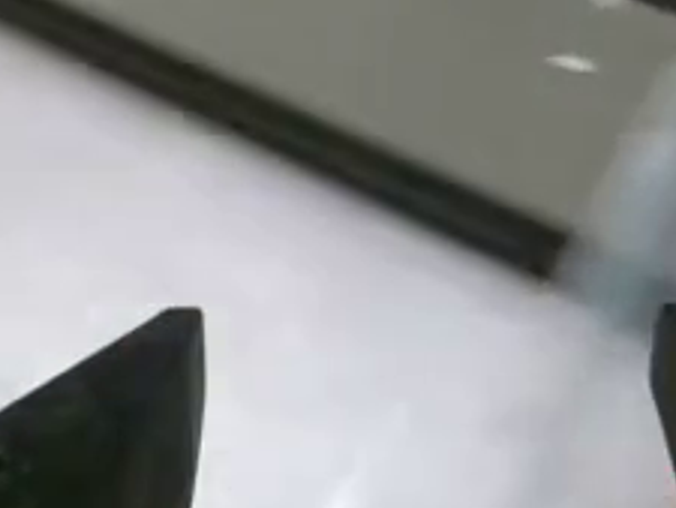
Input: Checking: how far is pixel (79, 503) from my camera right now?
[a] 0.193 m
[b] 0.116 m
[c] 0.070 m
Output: [c] 0.070 m
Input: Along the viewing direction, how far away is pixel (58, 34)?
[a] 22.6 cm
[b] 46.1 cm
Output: [b] 46.1 cm
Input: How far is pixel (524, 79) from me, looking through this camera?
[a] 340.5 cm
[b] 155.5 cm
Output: [b] 155.5 cm
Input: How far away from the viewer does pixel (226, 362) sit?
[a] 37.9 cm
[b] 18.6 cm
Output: [a] 37.9 cm
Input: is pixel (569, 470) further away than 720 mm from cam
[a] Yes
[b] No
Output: [b] No
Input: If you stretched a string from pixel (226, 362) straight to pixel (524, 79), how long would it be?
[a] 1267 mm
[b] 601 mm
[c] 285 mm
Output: [a] 1267 mm
